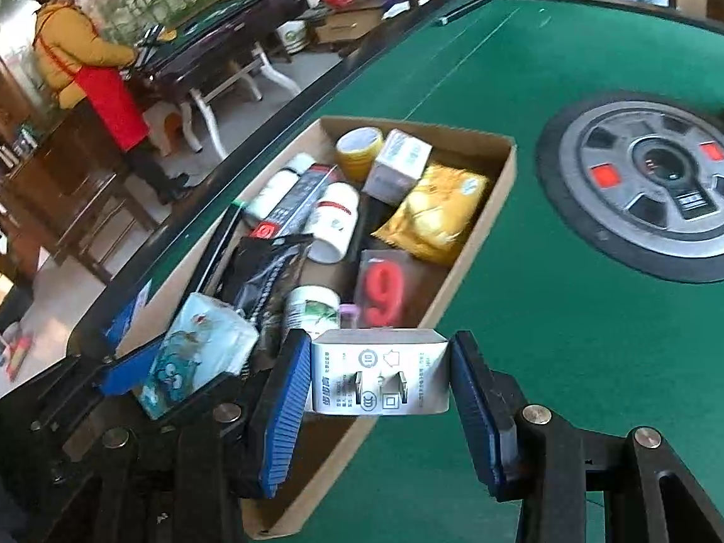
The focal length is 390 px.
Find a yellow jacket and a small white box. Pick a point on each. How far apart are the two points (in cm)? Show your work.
Yellow jacket: at (80, 46), depth ≈ 110.8 cm
Small white box: at (399, 166), depth ≈ 27.2 cm
Gap in the image plane ≈ 145.4 cm
Depth gap = 110.8 - 27.2 = 83.6 cm
Distance = √(gap in the image plane² + depth gap²) = √(145.4² + 83.6²) = 167.7 cm
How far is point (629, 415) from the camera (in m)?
0.161
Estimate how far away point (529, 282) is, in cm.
23.6
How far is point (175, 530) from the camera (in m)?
0.043
